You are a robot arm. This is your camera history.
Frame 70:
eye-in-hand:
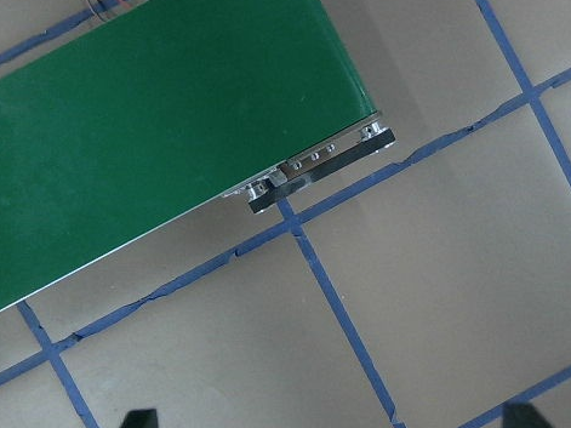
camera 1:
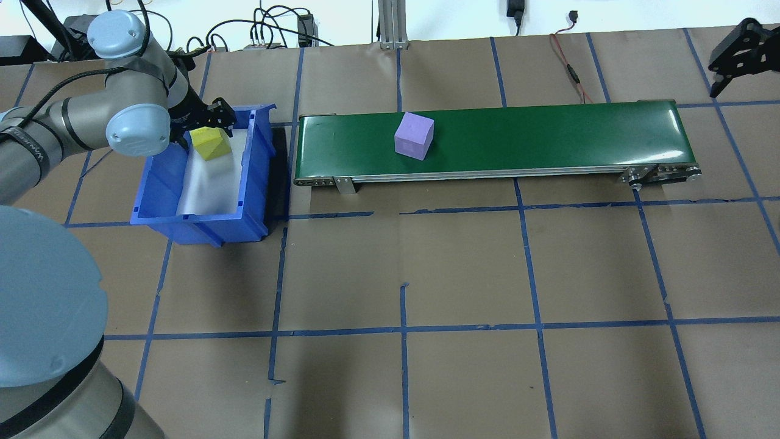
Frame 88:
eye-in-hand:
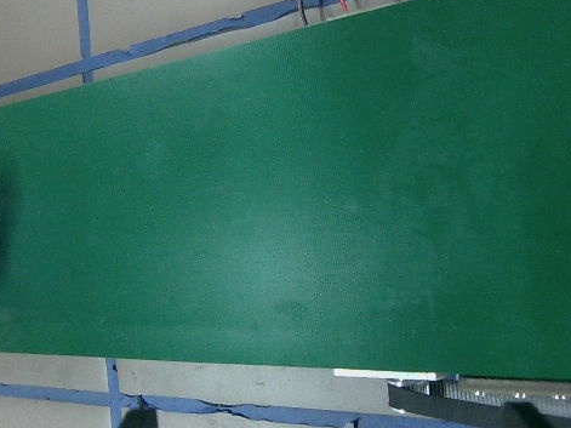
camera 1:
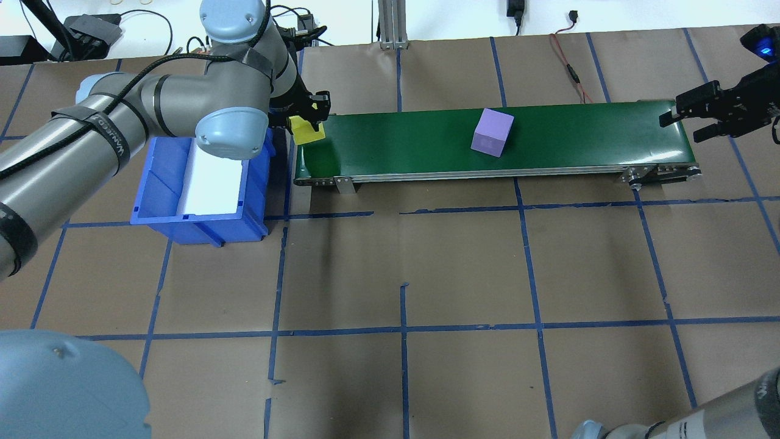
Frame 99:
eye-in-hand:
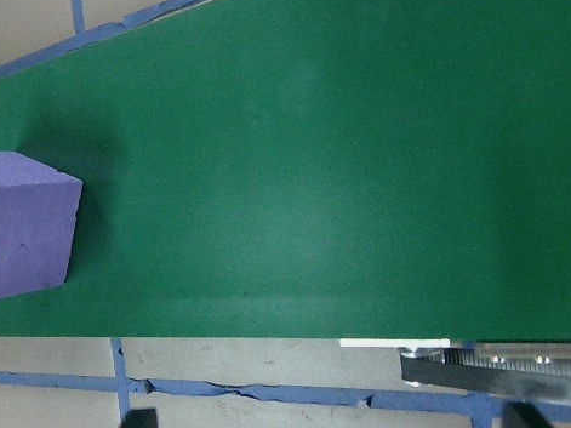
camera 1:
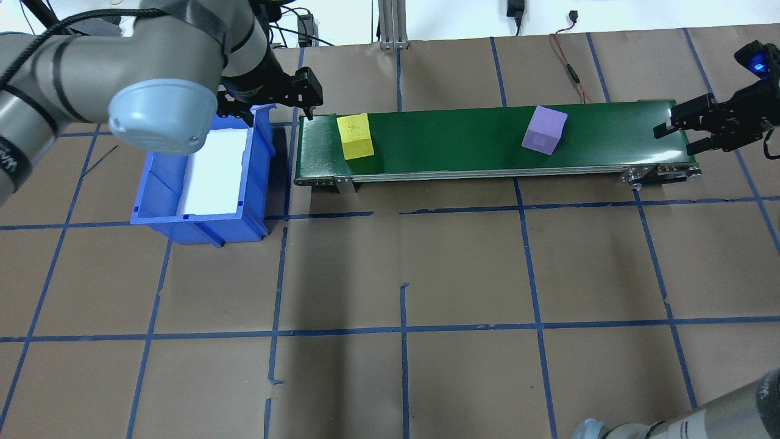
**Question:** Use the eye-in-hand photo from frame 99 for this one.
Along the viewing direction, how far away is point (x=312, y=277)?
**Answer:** Roughly 9.1 inches.

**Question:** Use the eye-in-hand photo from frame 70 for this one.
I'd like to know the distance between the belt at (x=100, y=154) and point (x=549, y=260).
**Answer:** Roughly 15.3 inches.

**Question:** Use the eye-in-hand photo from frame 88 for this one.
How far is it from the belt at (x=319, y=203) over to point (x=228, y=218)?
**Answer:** Roughly 1.9 inches.

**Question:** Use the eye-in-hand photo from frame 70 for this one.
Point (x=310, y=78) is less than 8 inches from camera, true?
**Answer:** Nope.

